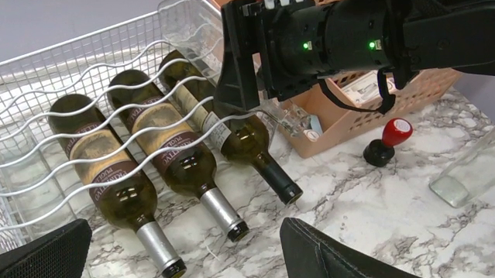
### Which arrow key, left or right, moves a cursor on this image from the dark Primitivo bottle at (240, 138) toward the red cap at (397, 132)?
right

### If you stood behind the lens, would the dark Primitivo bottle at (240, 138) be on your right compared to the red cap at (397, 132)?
no

